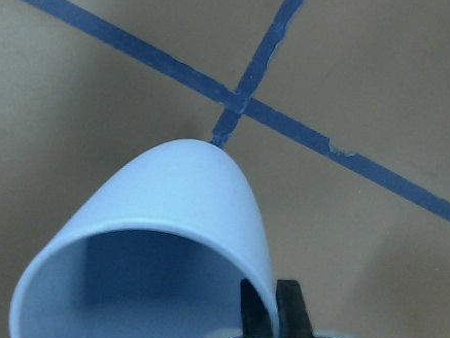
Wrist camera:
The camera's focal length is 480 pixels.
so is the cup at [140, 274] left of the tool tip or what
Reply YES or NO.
YES
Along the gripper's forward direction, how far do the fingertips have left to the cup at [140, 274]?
~3.6 cm
